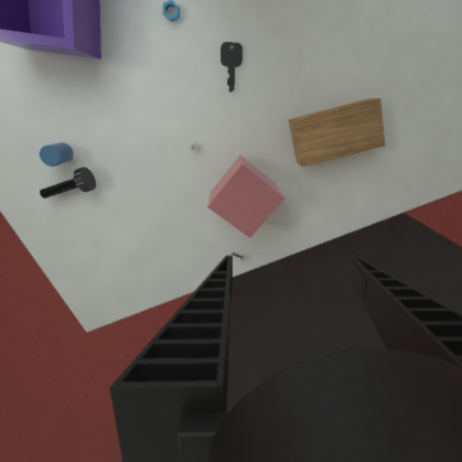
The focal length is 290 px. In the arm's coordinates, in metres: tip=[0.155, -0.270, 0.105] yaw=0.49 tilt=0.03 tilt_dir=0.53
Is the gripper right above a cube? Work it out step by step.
Cube: pixel (245, 196)
Spot straight below the gripper: (263, 196)
Error right in the picture: about -0.019 m
Error up in the picture: about 0.000 m
Picture right, in the arm's axes = (cos(yaw), sin(yaw)) = (cos(0.49), sin(0.49)) = (0.882, 0.471)
Picture up, in the arm's axes = (-sin(yaw), cos(yaw)) = (-0.471, 0.882)
Move = error right * picture right + error up * picture up = -0.019 * (0.882, 0.471) + 0.000 * (-0.471, 0.882) = (-0.017, -0.009) m
Goal = tip + move = (0.155, -0.270) + (-0.017, -0.009) = (0.138, -0.279) m
Length of the move = sqrt((-0.017)^2 + (-0.009)^2) = 0.019 m
Lined up (within 0.02 m)? 0.019 < 0.02, so yes
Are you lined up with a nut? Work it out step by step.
Nut: pixel (167, 7)
Spot straight below the gripper: (263, 196)
Error right in the picture: about -0.099 m
Error up in the picture: about 0.189 m
Picture right, in the arm's axes = (cos(yaw), sin(yaw)) = (cos(0.49), sin(0.49)) = (0.882, 0.471)
Picture up, in the arm's axes = (-sin(yaw), cos(yaw)) = (-0.471, 0.882)
Move = error right * picture right + error up * picture up = -0.099 * (0.882, 0.471) + 0.189 * (-0.471, 0.882) = (-0.176, 0.120) m
Goal = tip + move = (0.155, -0.270) + (-0.176, 0.120) = (-0.021, -0.150) m
Length of the move = sqrt((-0.176)^2 + 0.120^2) = 0.213 m
Lined up (within 0.02 m)? 0.213 >= 0.02, so no
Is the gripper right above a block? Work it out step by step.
Block: pixel (337, 131)
Spot straight below the gripper: (263, 196)
Error right in the picture: about 0.085 m
Error up in the picture: about 0.066 m
Picture right, in the arm's axes = (cos(yaw), sin(yaw)) = (cos(0.49), sin(0.49)) = (0.882, 0.471)
Picture up, in the arm's axes = (-sin(yaw), cos(yaw)) = (-0.471, 0.882)
Move = error right * picture right + error up * picture up = 0.085 * (0.882, 0.471) + 0.066 * (-0.471, 0.882) = (0.044, 0.098) m
Goal = tip + move = (0.155, -0.270) + (0.044, 0.098) = (0.199, -0.172) m
Length of the move = sqrt(0.044^2 + 0.098^2) = 0.107 m
Lined up (within 0.02 m)? 0.107 >= 0.02, so no
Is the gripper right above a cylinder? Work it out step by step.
Cylinder: pixel (56, 153)
Spot straight below the gripper: (263, 196)
Error right in the picture: about -0.223 m
Error up in the picture: about 0.041 m
Picture right, in the arm's axes = (cos(yaw), sin(yaw)) = (cos(0.49), sin(0.49)) = (0.882, 0.471)
Picture up, in the arm's axes = (-sin(yaw), cos(yaw)) = (-0.471, 0.882)
Move = error right * picture right + error up * picture up = -0.223 * (0.882, 0.471) + 0.041 * (-0.471, 0.882) = (-0.216, -0.069) m
Goal = tip + move = (0.155, -0.270) + (-0.216, -0.069) = (-0.061, -0.339) m
Length of the move = sqrt((-0.216)^2 + (-0.069)^2) = 0.227 m
Lined up (within 0.02 m)? 0.227 >= 0.02, so no
